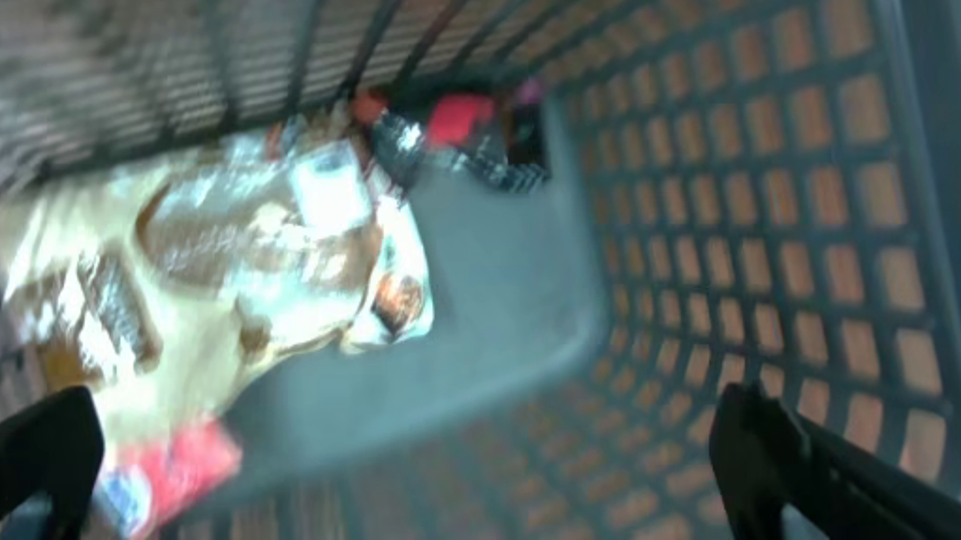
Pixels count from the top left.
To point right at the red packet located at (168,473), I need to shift 134mm to the left and 213mm down.
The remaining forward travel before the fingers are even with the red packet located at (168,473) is 168mm.
